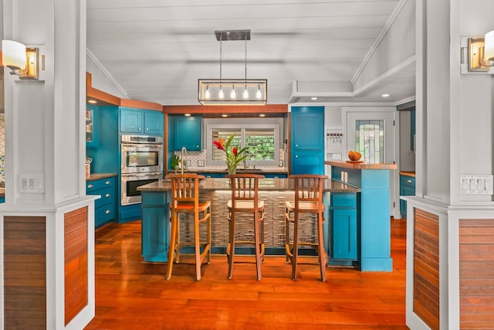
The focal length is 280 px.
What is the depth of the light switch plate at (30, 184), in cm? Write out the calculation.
Endpoints: (19, 183), (44, 183)
Real size ≈ 15.3 cm
Apparent size = 44 - 19 = 25 px
Distance from the camera = focal length × real size / apparent size = 280 × 15.3 / 25 = 171.4 cm
